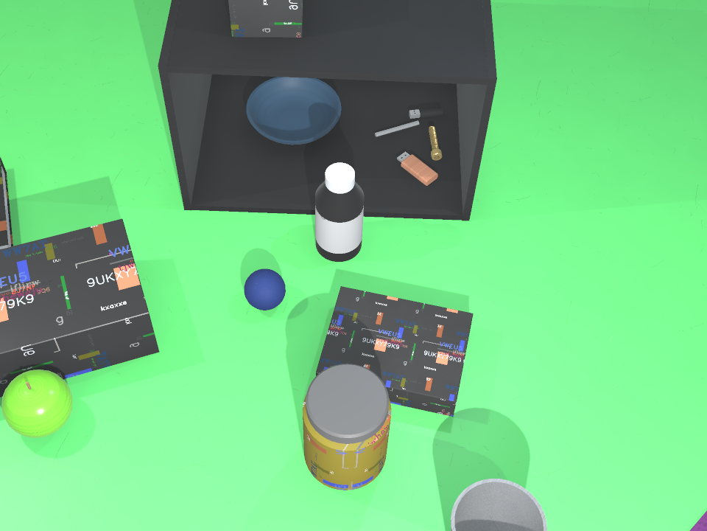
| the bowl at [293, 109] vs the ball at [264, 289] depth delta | 185 millimeters |
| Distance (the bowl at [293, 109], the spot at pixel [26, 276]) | 386 millimeters |
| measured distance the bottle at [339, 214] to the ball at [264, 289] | 107 millimeters |
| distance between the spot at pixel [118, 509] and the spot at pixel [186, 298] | 234 millimeters |
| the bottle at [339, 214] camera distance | 990 millimeters |
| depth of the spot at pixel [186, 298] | 1023 millimeters |
